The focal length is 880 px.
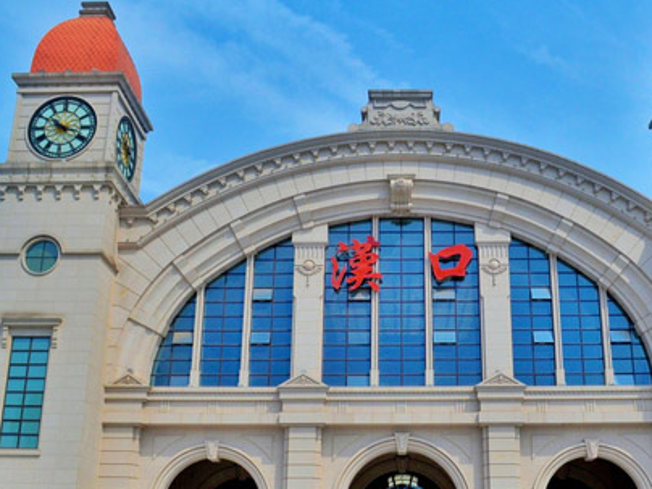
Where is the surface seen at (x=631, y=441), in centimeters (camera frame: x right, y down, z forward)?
(1516, 976, 4199)

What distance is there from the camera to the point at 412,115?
49035 millimetres

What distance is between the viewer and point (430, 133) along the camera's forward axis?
4809 centimetres

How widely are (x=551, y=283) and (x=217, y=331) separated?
1780cm

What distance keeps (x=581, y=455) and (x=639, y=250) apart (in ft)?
36.9

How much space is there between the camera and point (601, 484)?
47663 mm

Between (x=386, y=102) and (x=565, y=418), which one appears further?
(x=386, y=102)

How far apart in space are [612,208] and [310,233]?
16.2 m

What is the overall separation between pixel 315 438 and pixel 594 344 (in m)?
15.2

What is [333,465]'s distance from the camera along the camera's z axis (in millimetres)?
42537

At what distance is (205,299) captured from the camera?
47.1 metres

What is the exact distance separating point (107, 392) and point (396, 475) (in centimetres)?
1645

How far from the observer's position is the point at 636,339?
44269 millimetres

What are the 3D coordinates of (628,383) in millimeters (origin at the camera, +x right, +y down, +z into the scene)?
(15429, 7066, 43336)

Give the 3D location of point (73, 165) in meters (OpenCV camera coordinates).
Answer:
(-12.70, -3.95, 45.74)

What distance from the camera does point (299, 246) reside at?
4709 centimetres

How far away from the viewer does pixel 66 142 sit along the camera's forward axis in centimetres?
4673

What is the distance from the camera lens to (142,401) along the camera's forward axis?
1723 inches

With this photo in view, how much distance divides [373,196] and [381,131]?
11.8ft
